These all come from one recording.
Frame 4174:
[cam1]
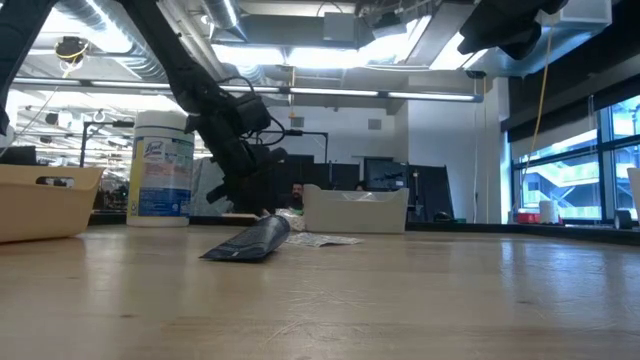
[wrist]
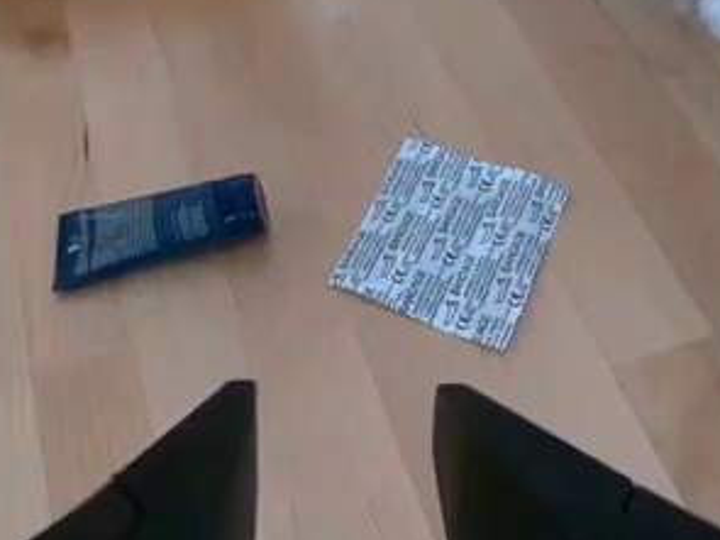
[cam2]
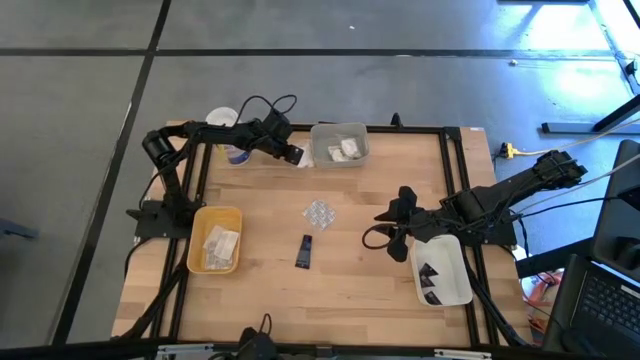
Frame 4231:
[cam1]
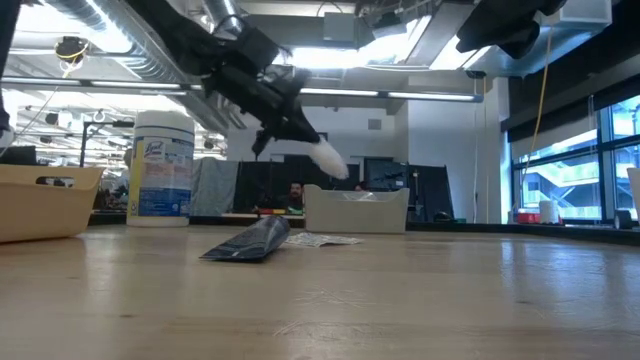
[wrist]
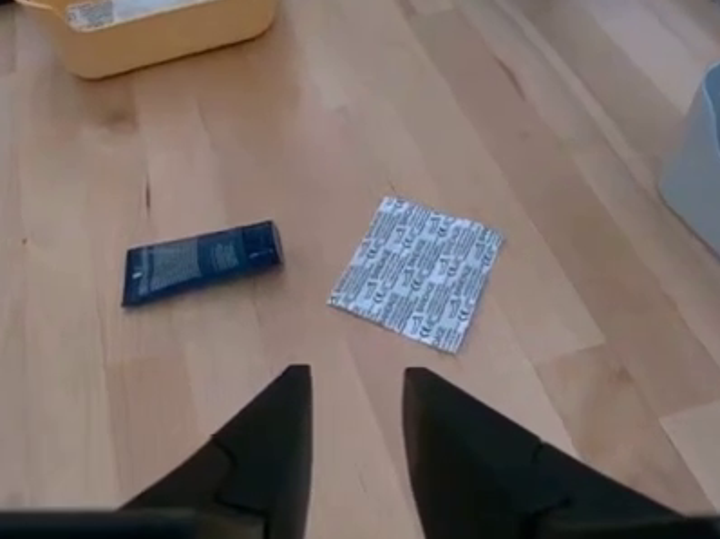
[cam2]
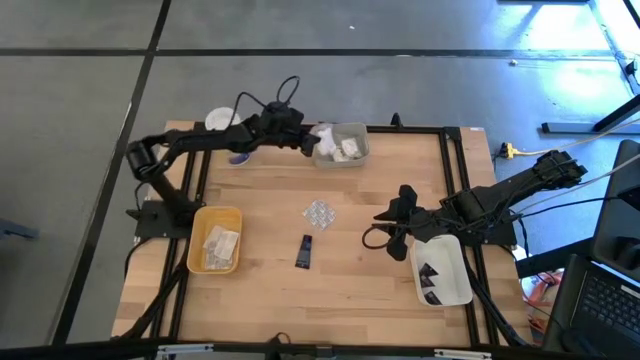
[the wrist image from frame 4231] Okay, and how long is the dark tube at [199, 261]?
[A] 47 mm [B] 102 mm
[B] 102 mm
